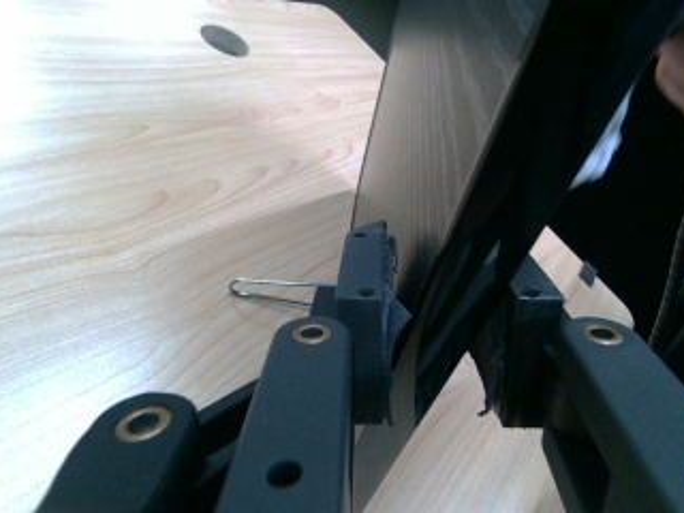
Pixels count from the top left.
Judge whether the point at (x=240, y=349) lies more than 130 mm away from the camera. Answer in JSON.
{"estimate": true}
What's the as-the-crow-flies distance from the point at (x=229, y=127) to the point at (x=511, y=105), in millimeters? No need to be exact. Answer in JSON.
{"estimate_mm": 366}
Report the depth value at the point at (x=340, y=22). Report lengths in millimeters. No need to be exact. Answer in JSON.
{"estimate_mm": 657}
